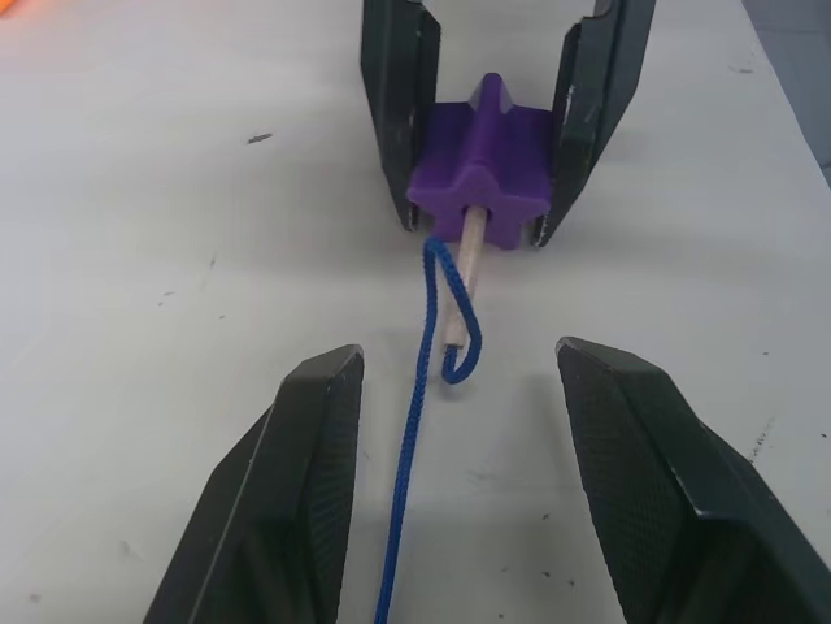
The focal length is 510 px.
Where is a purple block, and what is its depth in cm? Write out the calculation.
Location: (486, 155)
Endpoints: (422, 151), (550, 168)
Size in the image = sqrt((550 - 422)**2 + (168 - 151)**2) = 129 px
True size ~ 3.0 cm
Depth = focal length * true size / size in the image = 510 * 3.0 / 129 = 11.9 cm
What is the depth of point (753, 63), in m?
0.172
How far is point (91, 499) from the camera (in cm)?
10.5
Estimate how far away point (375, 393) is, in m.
0.114
